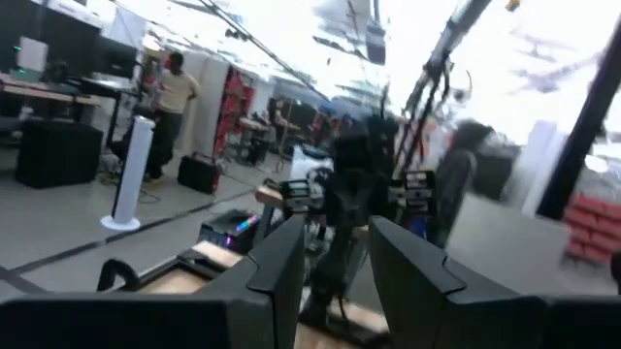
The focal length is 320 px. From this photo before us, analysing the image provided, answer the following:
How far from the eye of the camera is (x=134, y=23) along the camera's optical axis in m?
4.188

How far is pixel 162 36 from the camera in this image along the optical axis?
4.494 metres

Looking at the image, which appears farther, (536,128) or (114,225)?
(536,128)

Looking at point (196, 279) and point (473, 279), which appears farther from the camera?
point (196, 279)

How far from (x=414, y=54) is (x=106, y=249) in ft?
14.460

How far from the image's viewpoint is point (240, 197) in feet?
14.749

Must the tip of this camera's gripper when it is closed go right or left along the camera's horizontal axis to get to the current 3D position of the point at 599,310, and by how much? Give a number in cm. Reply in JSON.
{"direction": "right", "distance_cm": 2.2}

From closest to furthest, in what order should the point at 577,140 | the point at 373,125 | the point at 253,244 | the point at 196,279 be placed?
1. the point at 373,125
2. the point at 577,140
3. the point at 196,279
4. the point at 253,244

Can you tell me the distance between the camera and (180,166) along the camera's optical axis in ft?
13.393

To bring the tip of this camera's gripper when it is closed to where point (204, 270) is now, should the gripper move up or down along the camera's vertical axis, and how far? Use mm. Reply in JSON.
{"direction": "down", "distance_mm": 220}

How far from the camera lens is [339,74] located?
5.148 metres

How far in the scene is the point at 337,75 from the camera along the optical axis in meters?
5.157

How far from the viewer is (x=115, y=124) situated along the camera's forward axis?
12.365ft

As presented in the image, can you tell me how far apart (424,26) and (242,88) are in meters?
2.953

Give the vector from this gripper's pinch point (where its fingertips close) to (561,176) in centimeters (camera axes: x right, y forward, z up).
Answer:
(45.8, 47.5, 1.9)

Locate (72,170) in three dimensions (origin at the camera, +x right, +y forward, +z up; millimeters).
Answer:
(-2411, 3119, 70)

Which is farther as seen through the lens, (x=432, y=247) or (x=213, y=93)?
(x=213, y=93)

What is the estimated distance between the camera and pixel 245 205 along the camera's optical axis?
4.243 m

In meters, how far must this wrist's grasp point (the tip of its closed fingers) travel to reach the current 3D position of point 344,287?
0.648

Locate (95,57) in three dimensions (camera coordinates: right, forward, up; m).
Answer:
(-2.458, 3.520, 1.355)

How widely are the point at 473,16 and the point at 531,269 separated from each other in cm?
235.5

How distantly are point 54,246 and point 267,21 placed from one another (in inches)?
167.95

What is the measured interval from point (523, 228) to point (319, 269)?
41.1cm

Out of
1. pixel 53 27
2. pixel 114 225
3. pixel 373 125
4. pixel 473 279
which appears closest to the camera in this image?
pixel 473 279

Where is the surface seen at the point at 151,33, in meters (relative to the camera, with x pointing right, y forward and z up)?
(-2.271, 4.401, 2.034)

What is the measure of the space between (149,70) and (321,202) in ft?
14.997

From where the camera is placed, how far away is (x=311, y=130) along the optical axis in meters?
5.429
